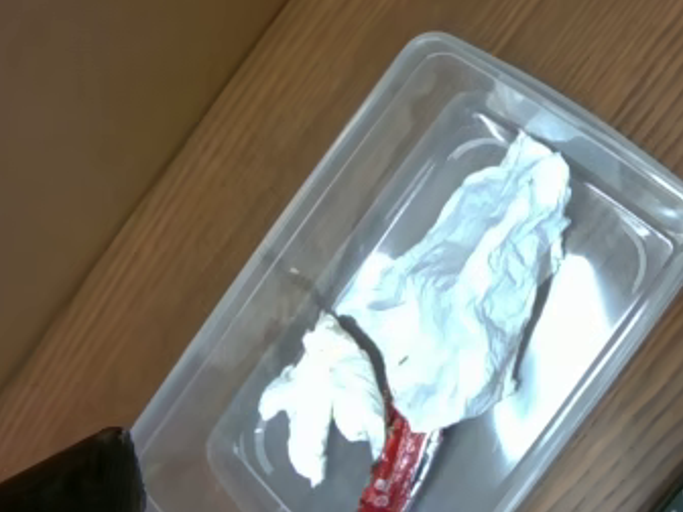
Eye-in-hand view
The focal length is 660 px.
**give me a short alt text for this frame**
A clear plastic container holding crumpled white tissues and a red wrapper.

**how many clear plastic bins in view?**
one

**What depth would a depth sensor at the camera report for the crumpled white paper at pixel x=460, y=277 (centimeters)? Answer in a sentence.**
It's about 37.3 centimetres away.

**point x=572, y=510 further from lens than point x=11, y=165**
no

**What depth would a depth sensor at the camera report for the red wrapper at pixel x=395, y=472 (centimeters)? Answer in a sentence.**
The red wrapper at pixel x=395, y=472 sits about 39.3 centimetres away.

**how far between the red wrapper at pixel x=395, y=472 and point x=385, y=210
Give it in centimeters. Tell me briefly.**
~16.9 centimetres

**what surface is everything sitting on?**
brown wood-grain surface

